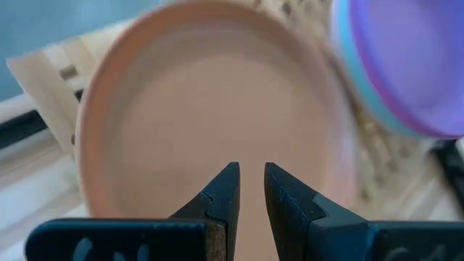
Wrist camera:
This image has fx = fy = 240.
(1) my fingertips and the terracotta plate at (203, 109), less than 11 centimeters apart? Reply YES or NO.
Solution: YES
